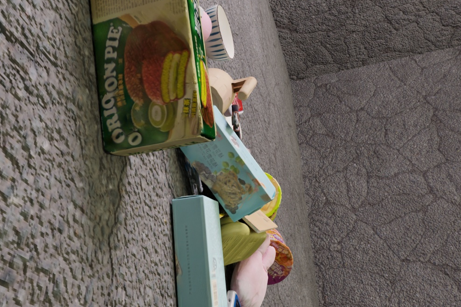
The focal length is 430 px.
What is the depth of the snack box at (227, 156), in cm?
67.4
